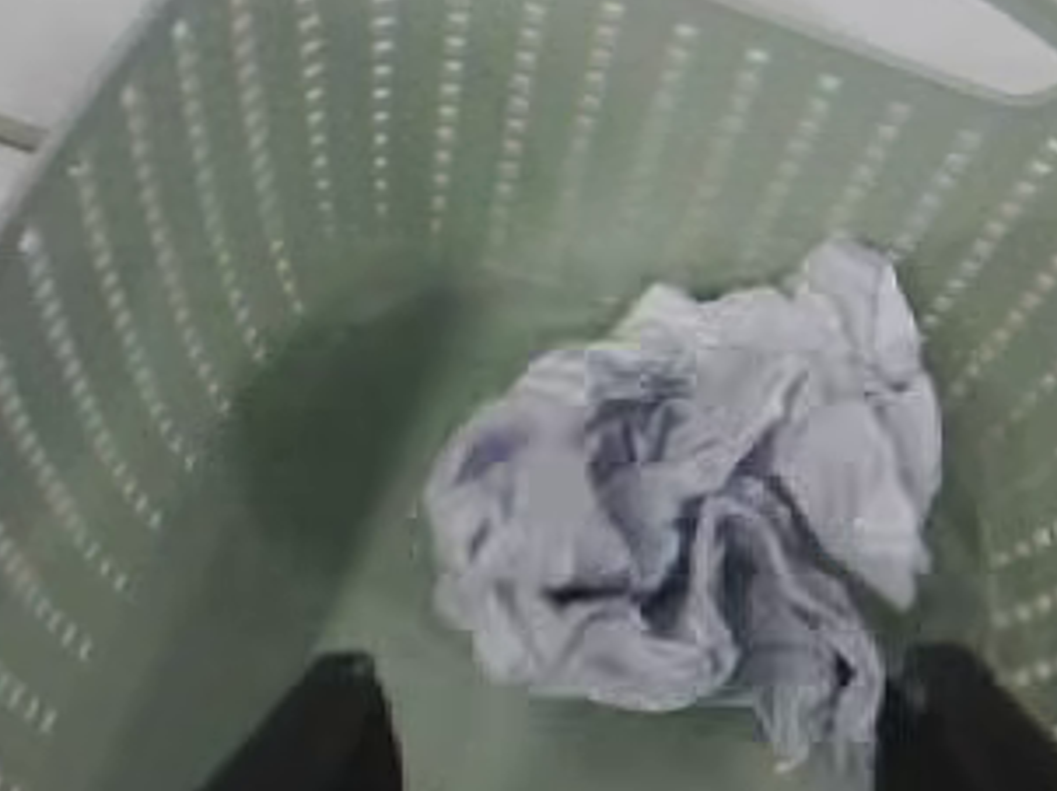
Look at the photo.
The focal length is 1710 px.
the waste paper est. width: 6.6 cm
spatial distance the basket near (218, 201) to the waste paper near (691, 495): 7.6 cm
